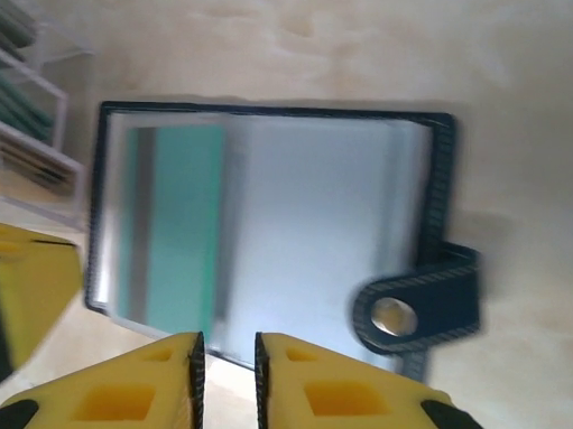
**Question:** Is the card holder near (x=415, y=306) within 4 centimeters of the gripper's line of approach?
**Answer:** No.

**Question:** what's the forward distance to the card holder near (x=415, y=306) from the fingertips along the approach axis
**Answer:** That'd be 2.4 centimeters.

